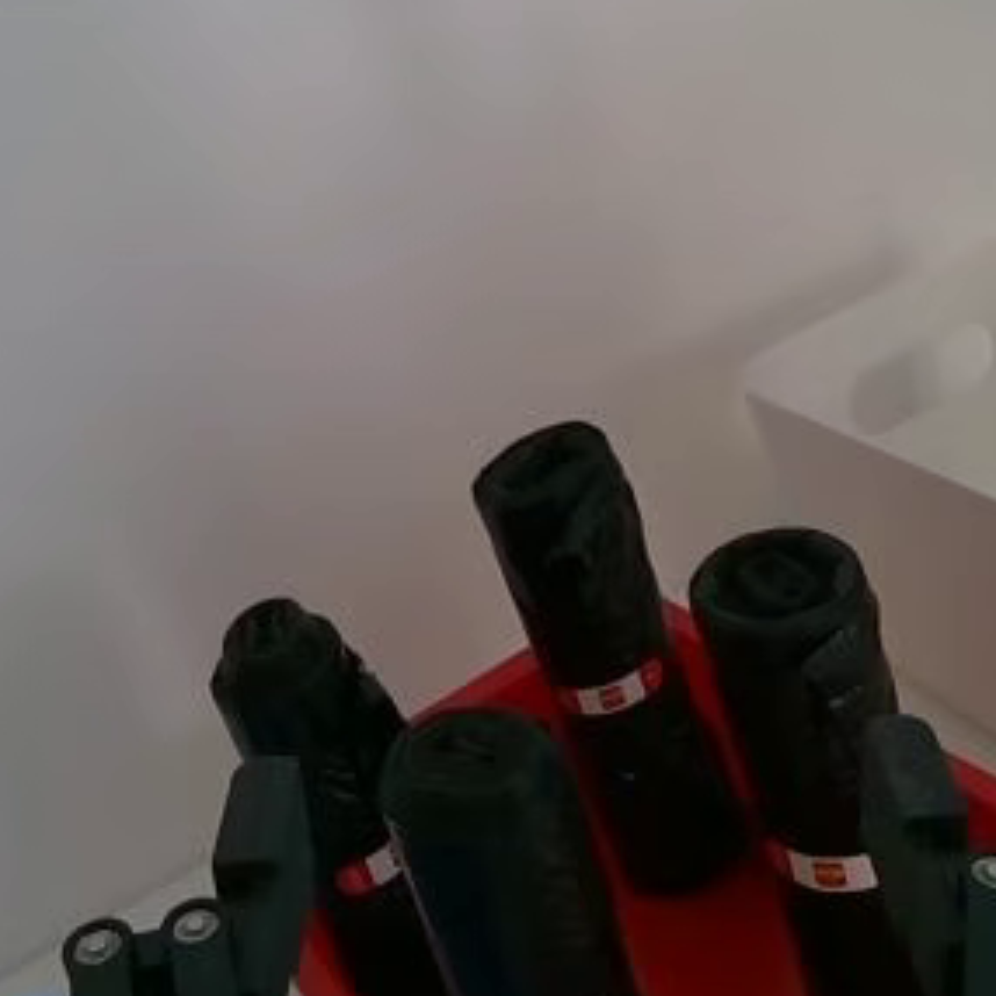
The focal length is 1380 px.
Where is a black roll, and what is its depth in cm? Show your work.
Position in the image: (558, 506)
Edges: (552, 683), (666, 640)
Size in the image = sqrt((666 - 552)^2 + (683 - 640)^2) = 122 px
True size ≈ 3.7 cm
Depth = focal length * true size / size in the image = 1380 * 3.7 / 122 = 41.9 cm
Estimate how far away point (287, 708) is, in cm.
35.4
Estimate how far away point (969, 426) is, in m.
0.607
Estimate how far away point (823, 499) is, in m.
0.516
